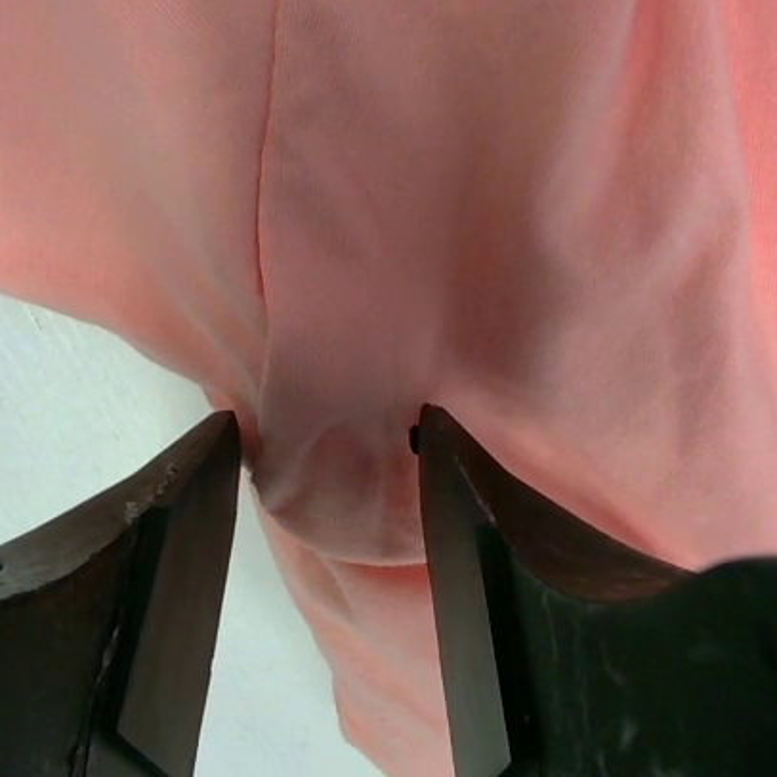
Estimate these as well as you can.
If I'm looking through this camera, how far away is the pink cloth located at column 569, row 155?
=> approximately 124 mm
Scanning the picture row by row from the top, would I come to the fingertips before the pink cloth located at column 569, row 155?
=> no
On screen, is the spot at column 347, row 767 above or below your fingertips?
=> below
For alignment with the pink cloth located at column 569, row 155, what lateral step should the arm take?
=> right 41 mm
